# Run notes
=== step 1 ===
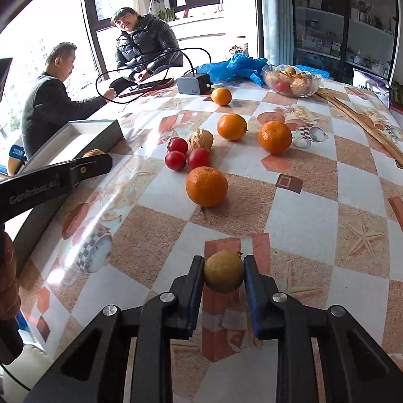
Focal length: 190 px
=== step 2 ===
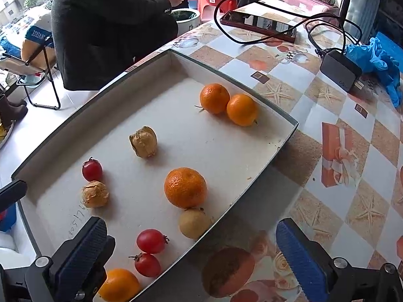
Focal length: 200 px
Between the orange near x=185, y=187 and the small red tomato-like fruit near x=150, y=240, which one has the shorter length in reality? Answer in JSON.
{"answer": "small red tomato-like fruit"}
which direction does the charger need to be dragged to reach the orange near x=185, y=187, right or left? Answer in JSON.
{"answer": "left"}
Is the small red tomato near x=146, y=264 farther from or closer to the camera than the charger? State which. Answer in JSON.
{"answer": "closer"}
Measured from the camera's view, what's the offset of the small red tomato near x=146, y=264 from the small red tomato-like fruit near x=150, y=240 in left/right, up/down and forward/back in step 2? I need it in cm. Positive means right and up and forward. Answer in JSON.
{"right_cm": -0.3, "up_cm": -2.0, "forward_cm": -0.7}
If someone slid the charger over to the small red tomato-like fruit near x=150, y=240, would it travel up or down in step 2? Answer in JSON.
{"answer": "down"}
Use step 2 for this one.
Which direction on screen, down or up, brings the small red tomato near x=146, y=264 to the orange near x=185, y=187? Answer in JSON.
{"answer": "up"}
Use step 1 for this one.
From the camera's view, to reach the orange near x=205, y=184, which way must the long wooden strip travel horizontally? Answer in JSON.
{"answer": "left"}
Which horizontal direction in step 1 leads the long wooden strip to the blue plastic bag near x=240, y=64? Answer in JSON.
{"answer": "left"}
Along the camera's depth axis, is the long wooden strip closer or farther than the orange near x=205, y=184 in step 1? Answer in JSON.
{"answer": "farther"}
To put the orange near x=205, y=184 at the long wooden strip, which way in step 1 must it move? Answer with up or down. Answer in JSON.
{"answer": "up"}
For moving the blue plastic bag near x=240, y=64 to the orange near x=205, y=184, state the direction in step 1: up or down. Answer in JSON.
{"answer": "down"}
